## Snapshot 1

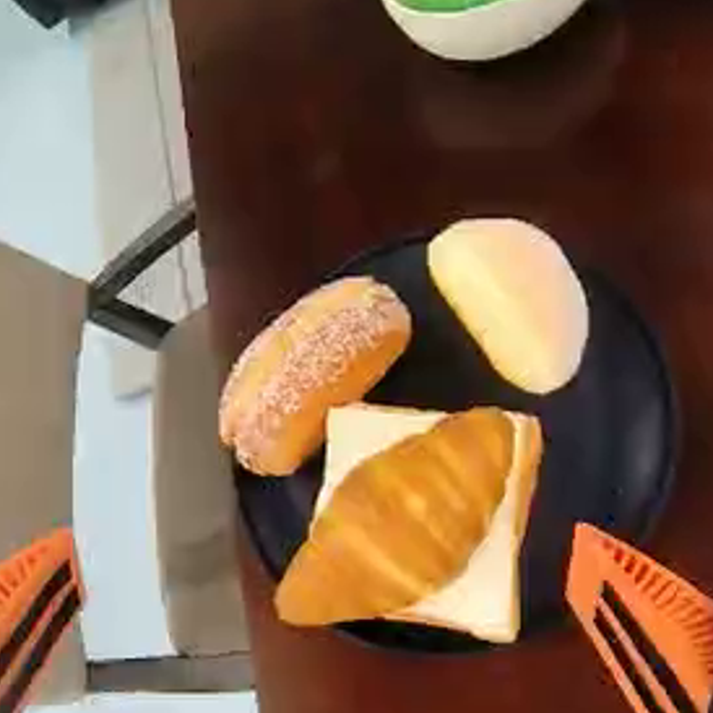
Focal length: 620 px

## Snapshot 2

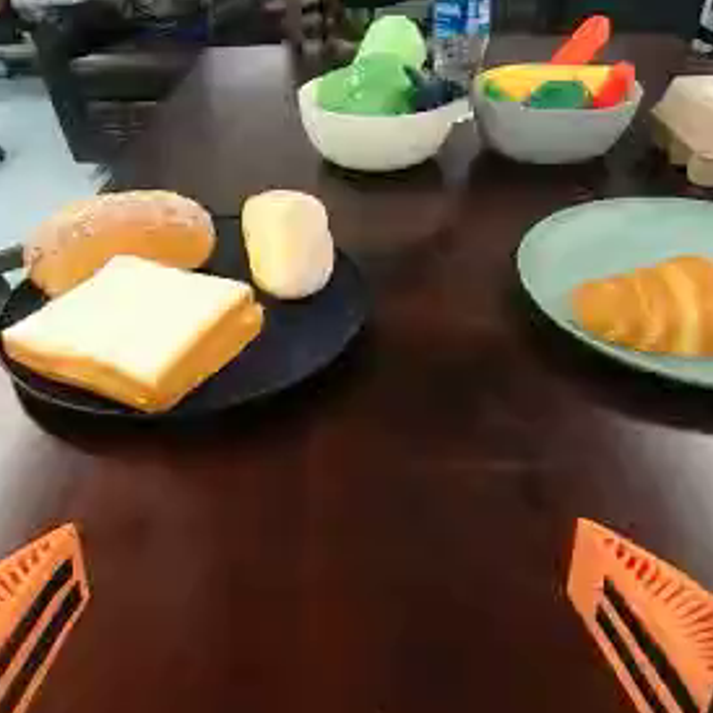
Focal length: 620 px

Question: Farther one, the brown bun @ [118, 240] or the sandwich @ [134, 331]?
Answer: The brown bun.

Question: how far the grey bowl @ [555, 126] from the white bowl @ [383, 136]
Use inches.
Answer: Approx. 6.4 inches.

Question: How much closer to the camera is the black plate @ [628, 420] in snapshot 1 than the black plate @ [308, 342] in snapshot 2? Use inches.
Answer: 3.4 inches.

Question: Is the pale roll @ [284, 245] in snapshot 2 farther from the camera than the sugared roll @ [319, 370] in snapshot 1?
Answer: Yes.

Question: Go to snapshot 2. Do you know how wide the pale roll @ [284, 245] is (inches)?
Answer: Approx. 2.4 inches.

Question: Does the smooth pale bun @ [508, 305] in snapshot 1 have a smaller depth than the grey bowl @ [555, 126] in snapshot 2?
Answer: Yes.

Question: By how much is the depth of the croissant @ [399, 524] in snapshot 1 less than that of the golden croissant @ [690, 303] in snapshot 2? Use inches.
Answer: 4.1 inches.

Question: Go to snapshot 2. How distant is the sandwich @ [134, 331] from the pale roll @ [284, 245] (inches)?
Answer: Approx. 5.0 inches.

